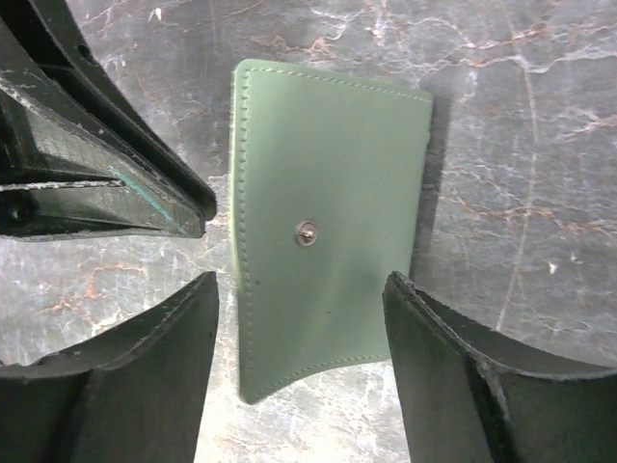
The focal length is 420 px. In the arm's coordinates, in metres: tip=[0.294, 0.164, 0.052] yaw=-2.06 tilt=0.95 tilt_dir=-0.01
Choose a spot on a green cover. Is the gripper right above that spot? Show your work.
Green cover: at (332, 134)
Spot straight below the gripper: (301, 279)
Gap right in the image ≈ 0.013 m
Gap up in the image ≈ 0.050 m
Image right, in the arm's axes = (cos(yaw), sin(yaw)) = (cos(-2.06), sin(-2.06)) = (-0.470, -0.883)
Image up, in the arm's axes = (-sin(yaw), cos(yaw)) = (0.883, -0.470)
Move = gap right · image right + gap up · image up = 0.013 · (-0.470, -0.883) + 0.050 · (0.883, -0.470) = (0.038, -0.035) m
Goal = tip + move = (0.294, 0.164) + (0.038, -0.035) = (0.332, 0.129) m
Length of the move = √(0.038² + (-0.035)²) = 0.052 m
Lined up (within 0.02 m)? 0.052 ≥ 0.02, so no
